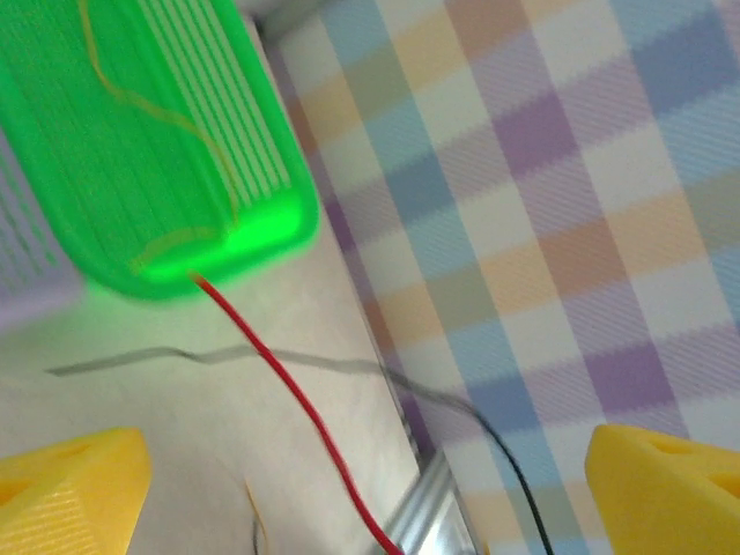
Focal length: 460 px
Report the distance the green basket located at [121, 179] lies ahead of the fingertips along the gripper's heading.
31.0 cm
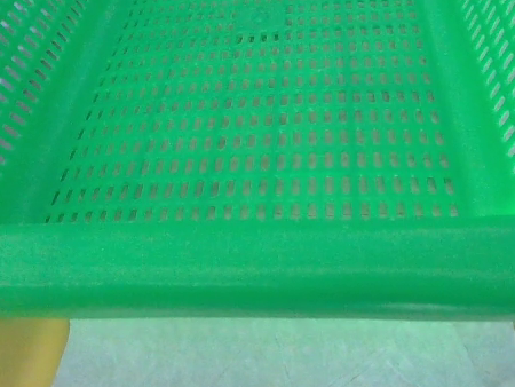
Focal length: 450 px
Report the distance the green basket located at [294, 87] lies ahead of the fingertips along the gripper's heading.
14.0 cm
